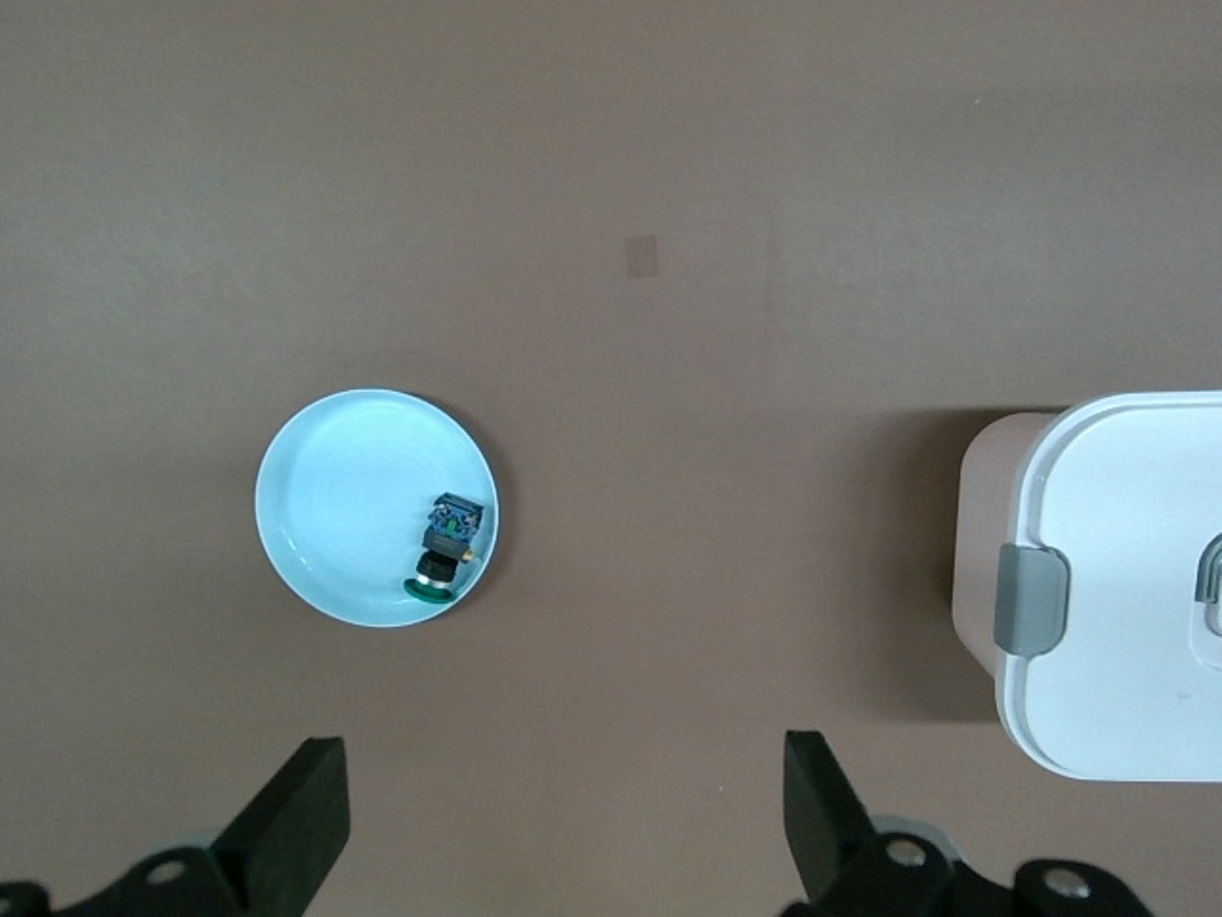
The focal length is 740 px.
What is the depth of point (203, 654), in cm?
59.8
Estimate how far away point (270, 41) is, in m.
0.525
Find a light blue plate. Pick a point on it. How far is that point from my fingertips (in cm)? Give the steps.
Where the fingertips would meet: pixel (570, 746), depth ~ 16.4 cm
Light blue plate: pixel (354, 472), depth ~ 57.2 cm
Forward = object depth - fingertip depth = 57.2 - 16.4 = 40.8 cm
Right of the fingertips ~ -19.3 cm
Down from the fingertips ~ -5.8 cm
Total distance = sqrt(forward**2 + right**2 + down**2) = sqrt(40.8**2 + (-19.3)**2 + (-5.8)**2) = 45.5 cm
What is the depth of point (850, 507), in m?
0.574
